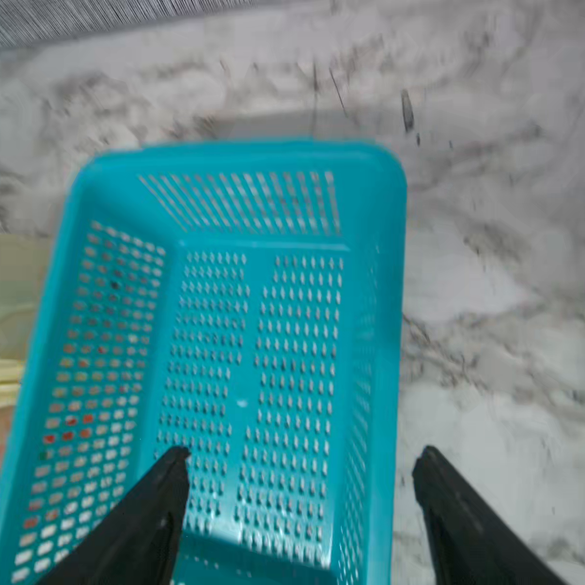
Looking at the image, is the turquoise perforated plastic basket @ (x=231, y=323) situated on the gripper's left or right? left
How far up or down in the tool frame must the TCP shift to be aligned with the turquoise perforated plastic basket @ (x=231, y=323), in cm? down 8.8 cm
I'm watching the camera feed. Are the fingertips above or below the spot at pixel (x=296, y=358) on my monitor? below
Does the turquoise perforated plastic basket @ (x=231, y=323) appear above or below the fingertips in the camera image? above
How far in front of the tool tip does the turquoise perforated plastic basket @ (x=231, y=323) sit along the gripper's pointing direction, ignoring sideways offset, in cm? 21.0 cm
